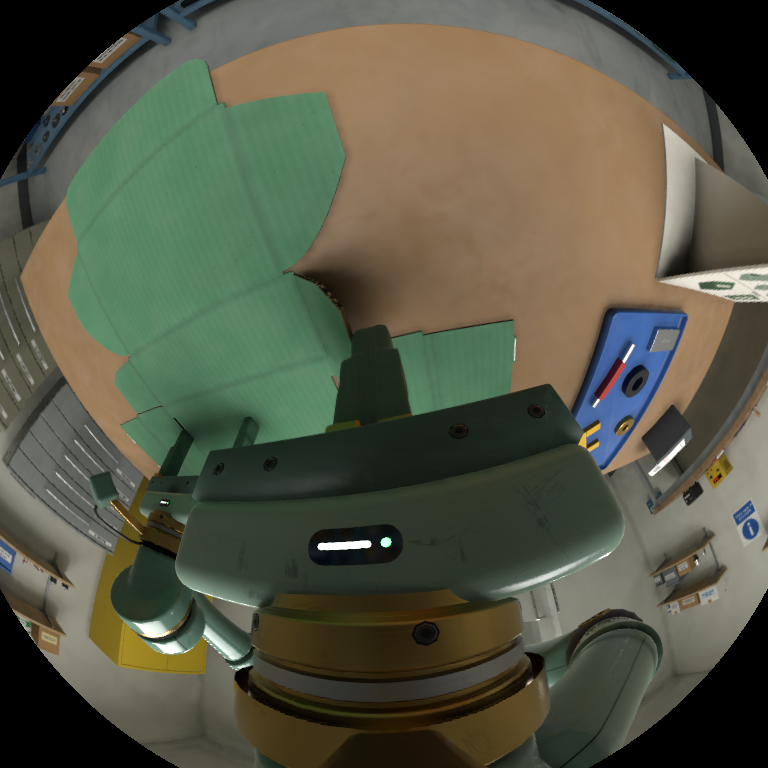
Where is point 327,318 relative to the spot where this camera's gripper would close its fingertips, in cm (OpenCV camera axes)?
(-2.9, -1.6, 0.5)

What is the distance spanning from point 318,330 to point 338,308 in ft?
0.231

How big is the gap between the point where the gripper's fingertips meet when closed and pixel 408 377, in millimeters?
94

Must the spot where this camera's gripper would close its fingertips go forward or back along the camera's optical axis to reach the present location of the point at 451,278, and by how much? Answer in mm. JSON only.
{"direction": "forward", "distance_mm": 34}

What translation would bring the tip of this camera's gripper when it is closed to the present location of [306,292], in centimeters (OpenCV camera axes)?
(-4.7, -3.8, 1.5)

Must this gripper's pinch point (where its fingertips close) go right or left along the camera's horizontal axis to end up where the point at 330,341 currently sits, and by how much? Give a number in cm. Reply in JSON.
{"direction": "left", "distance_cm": 3.2}

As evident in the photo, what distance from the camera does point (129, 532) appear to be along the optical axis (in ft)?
3.324

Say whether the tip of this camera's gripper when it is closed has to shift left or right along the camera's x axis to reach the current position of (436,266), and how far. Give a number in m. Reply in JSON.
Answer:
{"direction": "right", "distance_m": 0.045}

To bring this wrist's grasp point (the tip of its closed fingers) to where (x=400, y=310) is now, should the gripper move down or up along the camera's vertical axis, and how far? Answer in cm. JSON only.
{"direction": "up", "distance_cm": 3.3}

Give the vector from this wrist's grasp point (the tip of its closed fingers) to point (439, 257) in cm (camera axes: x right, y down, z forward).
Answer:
(4.7, -6.8, 2.3)

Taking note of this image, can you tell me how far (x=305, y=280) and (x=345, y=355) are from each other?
0.055m

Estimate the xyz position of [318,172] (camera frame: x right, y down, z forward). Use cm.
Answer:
(-4.3, -13.8, 12.9)

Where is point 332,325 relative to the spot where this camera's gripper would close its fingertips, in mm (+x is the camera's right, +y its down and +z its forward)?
(-25, -11, 4)

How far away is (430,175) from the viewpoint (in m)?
0.135

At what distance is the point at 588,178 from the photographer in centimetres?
12.0

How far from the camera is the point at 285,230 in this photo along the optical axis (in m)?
0.152

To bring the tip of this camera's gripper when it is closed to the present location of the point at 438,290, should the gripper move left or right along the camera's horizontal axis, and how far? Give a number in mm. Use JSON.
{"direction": "right", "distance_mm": 48}

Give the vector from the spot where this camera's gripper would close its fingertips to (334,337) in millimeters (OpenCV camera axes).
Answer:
(-26, -5, 15)

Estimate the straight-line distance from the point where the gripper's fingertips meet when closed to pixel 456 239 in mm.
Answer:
100

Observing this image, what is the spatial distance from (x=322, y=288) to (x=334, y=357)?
0.068 metres
